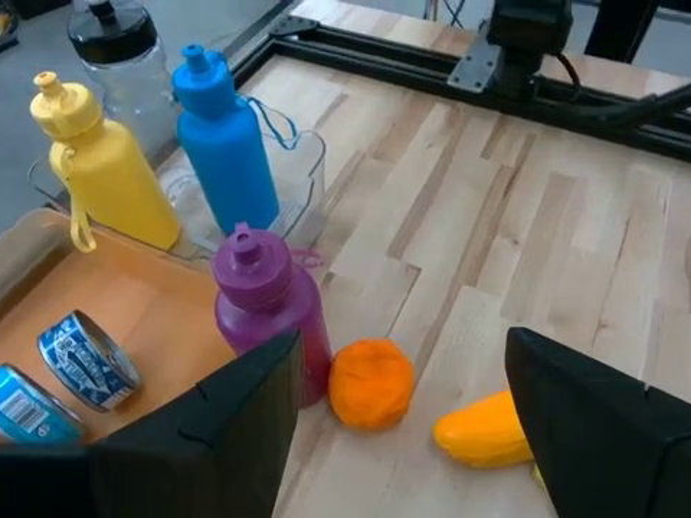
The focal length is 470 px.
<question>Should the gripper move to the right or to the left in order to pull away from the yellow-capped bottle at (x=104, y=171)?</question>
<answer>right</answer>
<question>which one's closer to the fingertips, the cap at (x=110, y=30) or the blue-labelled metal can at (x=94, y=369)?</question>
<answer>blue-labelled metal can</answer>
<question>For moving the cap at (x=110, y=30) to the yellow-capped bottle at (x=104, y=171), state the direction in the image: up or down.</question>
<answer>down</answer>
